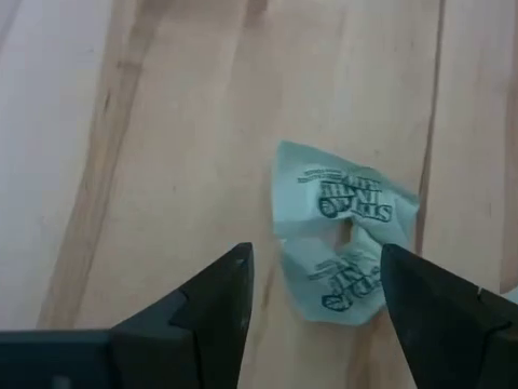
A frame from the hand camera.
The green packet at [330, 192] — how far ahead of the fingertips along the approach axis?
It's 20 millimeters.
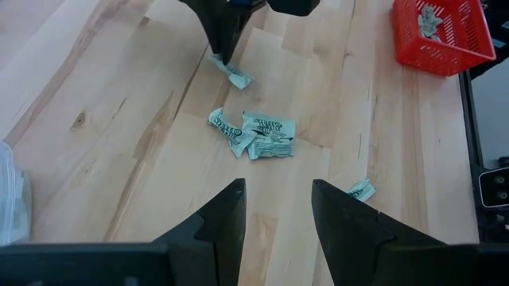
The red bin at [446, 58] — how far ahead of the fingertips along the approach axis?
It's 269 millimeters.
